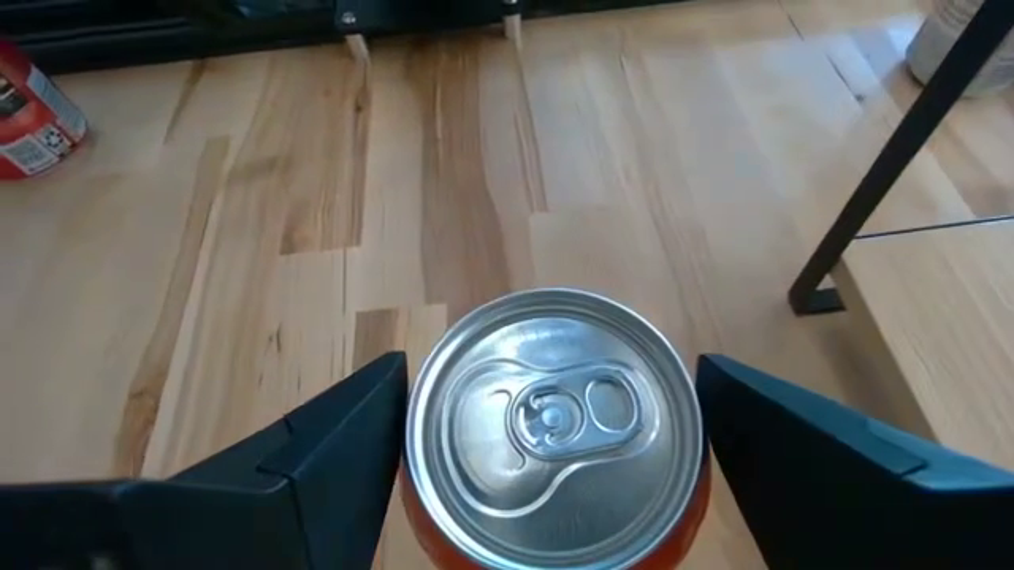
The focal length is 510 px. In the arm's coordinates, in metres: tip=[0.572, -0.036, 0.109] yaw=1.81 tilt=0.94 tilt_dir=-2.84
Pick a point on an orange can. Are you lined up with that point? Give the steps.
Orange can: pixel (552, 426)
Where the gripper would land if it went straight down: (566, 374)
Offset right in the picture ≈ -0.003 m
Offset up in the picture ≈ -0.014 m
Picture right, in the arm's axes = (cos(yaw), sin(yaw)) = (cos(1.81), sin(1.81)) = (-0.237, 0.972)
Picture up, in the arm's axes = (-sin(yaw), cos(yaw)) = (-0.972, -0.237)
Move = offset right × picture right + offset up × picture up = -0.003 × (-0.237, 0.972) + (-0.014) × (-0.972, -0.237) = (0.014, 0.000) m
Target = tip + move = (0.572, -0.036) + (0.014, 0.000) = (0.586, -0.036) m
Length of the move = √(0.014² + 0.000²) = 0.014 m
Lined up (within 0.02 m)? 0.014 < 0.02, so yes
